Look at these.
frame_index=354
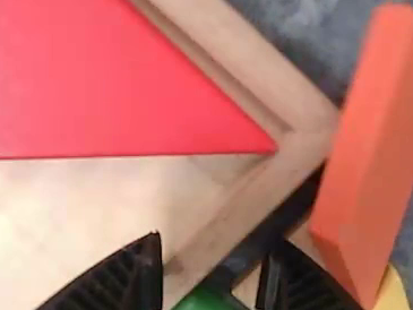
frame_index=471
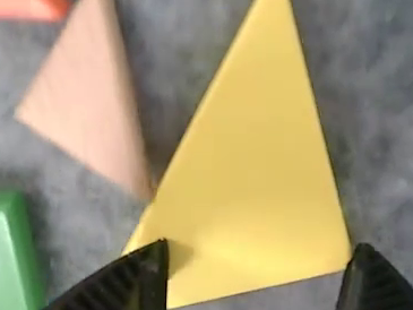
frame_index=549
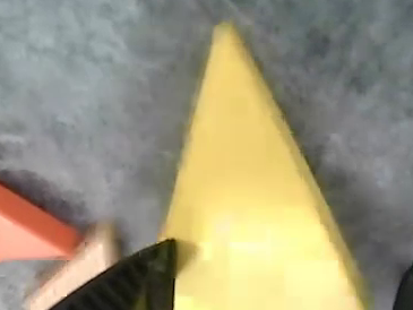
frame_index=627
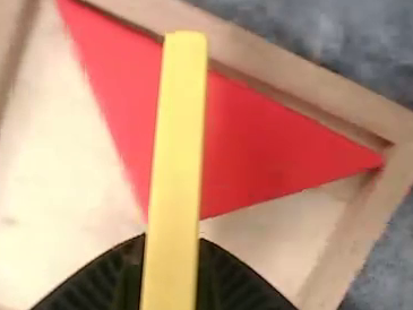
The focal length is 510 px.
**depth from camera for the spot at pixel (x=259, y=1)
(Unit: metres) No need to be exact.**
About 0.14m.

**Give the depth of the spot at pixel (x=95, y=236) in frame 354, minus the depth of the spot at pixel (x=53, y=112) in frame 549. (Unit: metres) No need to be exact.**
0.02m.

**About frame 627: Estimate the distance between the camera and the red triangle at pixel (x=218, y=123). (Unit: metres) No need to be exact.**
About 0.14m.

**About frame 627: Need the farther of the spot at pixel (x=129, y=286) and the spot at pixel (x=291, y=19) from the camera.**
The spot at pixel (x=291, y=19).

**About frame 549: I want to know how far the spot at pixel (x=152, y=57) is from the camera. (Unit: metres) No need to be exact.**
About 0.10m.

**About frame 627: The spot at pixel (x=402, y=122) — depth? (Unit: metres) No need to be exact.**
About 0.14m.

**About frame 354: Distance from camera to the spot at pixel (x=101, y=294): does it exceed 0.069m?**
Yes.

